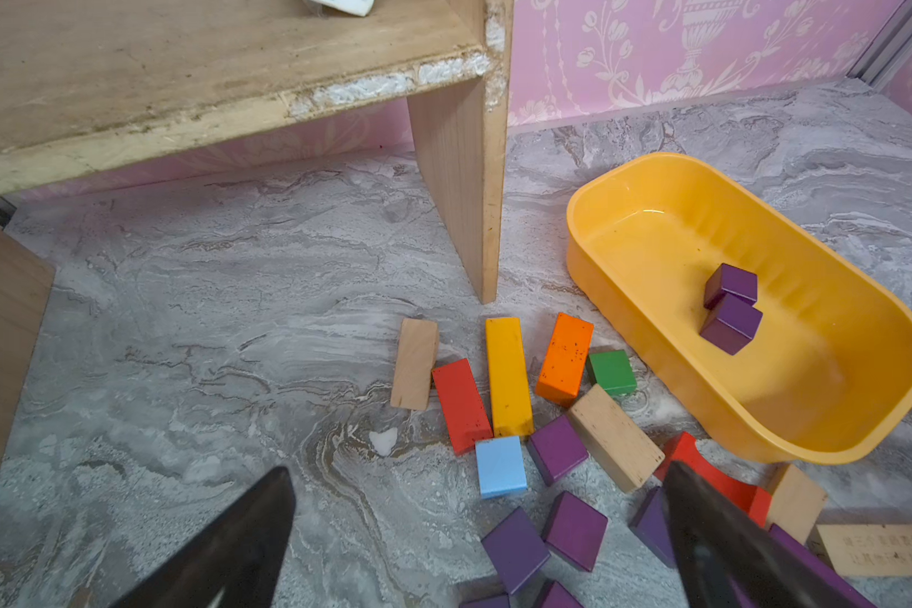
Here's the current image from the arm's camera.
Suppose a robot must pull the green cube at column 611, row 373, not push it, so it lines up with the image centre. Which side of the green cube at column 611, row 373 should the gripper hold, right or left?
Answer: Left
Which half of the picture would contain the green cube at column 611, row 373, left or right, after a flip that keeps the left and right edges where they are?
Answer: Right
